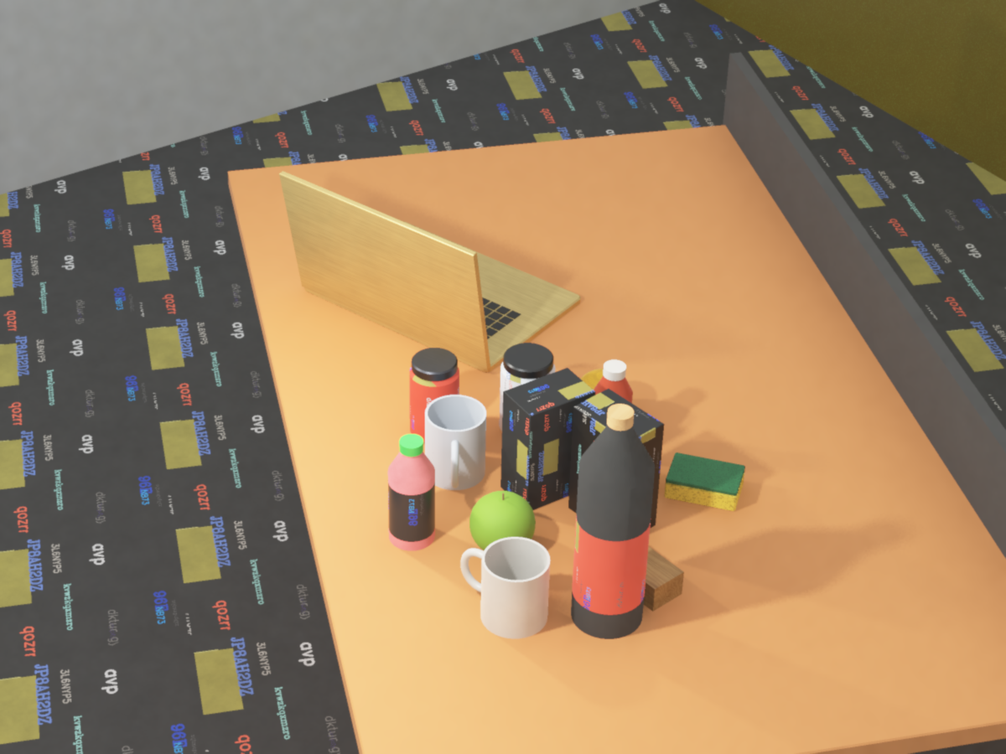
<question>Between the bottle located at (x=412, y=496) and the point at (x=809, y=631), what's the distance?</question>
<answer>A string stretched from the bottle located at (x=412, y=496) to the point at (x=809, y=631) would measure 0.52 meters.</answer>
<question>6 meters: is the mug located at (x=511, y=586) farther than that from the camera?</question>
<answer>No.</answer>
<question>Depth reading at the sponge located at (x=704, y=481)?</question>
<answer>From where the picture was taken, the sponge located at (x=704, y=481) is about 2.64 meters away.</answer>
